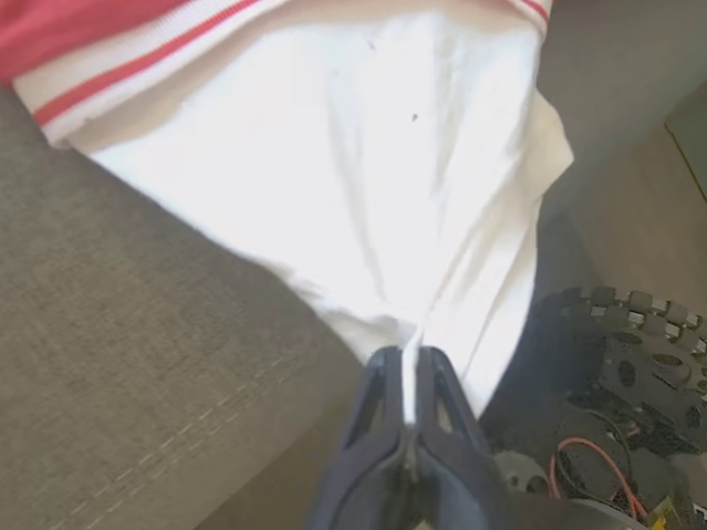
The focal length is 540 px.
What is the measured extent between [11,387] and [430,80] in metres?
0.132

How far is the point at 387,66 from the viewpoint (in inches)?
5.84

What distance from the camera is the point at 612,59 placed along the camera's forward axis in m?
0.261

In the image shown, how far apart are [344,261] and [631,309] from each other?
0.502 metres

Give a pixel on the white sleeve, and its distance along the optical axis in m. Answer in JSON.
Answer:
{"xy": [363, 169], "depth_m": 0.135}

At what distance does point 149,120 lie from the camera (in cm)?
14.2

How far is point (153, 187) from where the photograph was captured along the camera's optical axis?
0.466 ft

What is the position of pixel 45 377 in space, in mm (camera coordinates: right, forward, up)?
(-78, 143, -29)

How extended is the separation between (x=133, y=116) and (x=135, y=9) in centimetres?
2.6

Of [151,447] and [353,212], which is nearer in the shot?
[353,212]

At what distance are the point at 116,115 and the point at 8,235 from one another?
39mm

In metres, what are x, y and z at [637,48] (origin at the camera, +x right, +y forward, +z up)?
(0.149, 0.273, 0.114)

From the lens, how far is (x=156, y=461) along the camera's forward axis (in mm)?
161

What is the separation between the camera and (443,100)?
0.144 m

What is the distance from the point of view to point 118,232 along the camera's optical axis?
0.150 m

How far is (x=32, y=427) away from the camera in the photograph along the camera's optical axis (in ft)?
0.467
